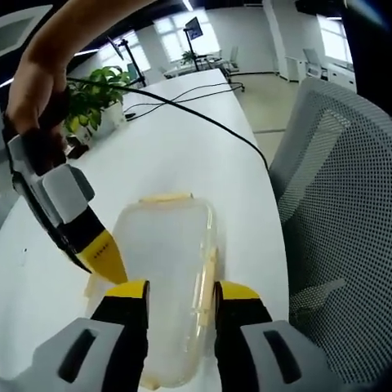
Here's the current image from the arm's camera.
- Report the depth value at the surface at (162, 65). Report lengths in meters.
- Roughly 3.916 m.
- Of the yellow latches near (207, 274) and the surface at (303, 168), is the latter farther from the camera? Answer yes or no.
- yes
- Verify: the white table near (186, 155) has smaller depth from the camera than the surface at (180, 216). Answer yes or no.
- no
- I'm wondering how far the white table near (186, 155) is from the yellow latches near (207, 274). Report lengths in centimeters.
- Straight line: 28.3 cm.
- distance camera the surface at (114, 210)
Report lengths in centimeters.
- Close to 29.9 cm.
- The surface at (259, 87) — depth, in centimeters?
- I'd estimate 315.2 cm.
